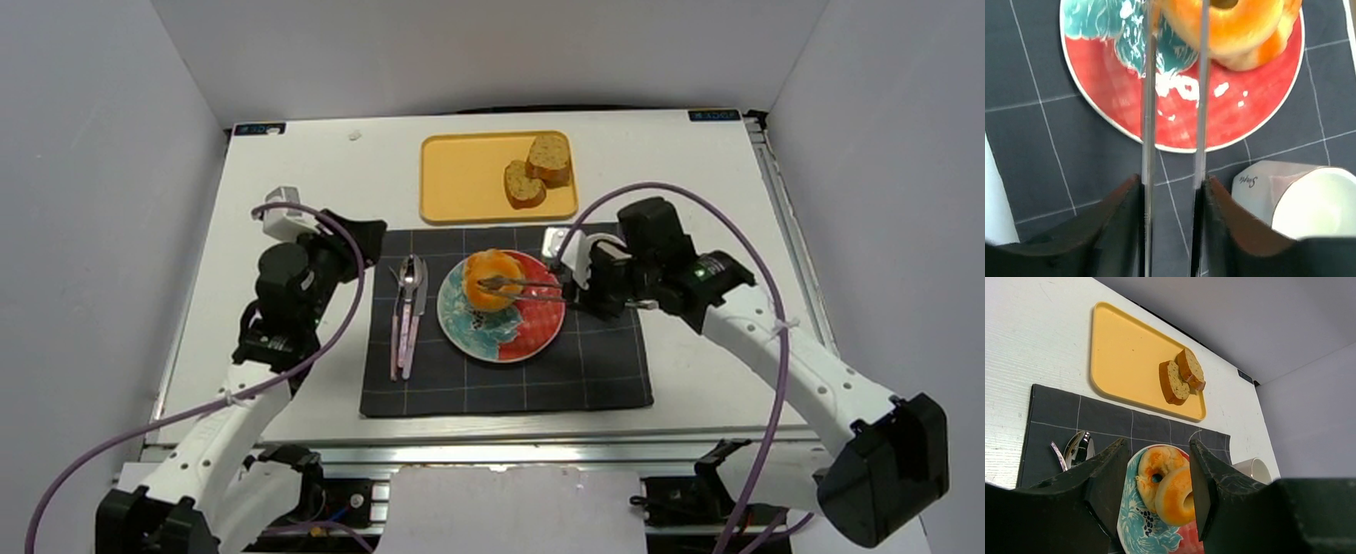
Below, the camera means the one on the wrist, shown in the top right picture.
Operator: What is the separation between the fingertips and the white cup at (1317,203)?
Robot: 13.3 cm.
